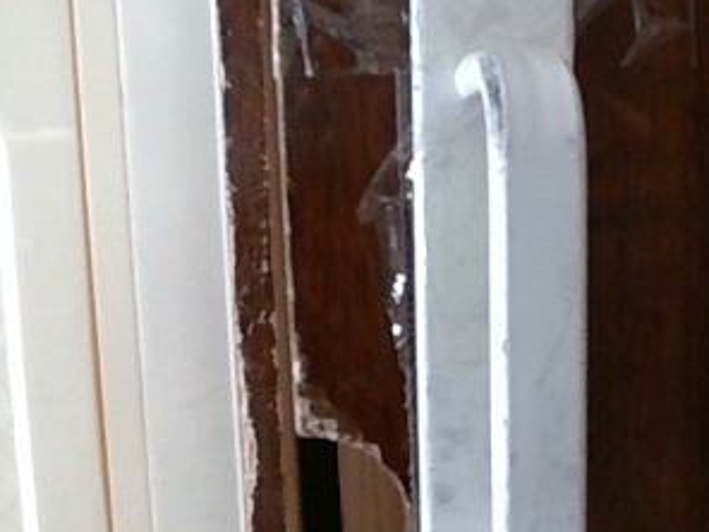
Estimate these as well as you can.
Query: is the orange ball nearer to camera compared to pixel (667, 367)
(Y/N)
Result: This photo doesn't show any orange ball.
Query: Where in the image do you see the white bar handle, and how far from the camera (in m)?
Result: (499, 427), 0.14 m
Query: What's the z-distance of pixel (300, 499) from the camera? Roughly is fine.
Result: I'd estimate 0.29 m.
Query: distance from camera to pixel (305, 224)? Roughly is fine.
Result: The depth is 0.17 m.
